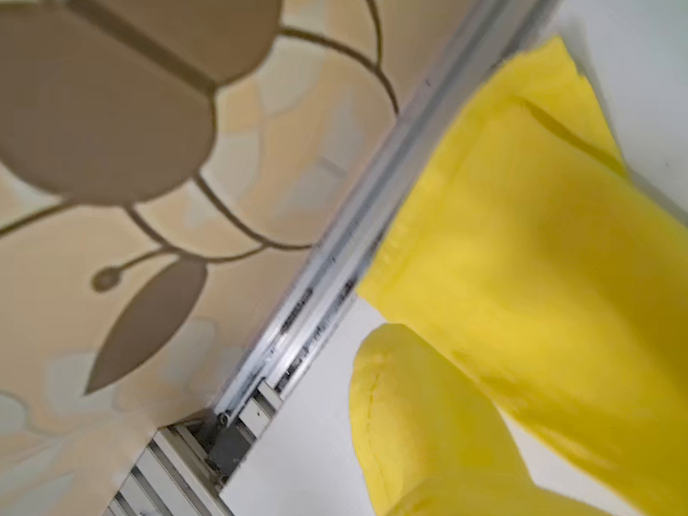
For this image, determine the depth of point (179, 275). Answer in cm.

34.4

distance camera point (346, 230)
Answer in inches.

17.2

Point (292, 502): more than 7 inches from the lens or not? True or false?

True

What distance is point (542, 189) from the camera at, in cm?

30.5

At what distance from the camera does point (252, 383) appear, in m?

0.461

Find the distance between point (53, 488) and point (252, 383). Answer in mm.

164

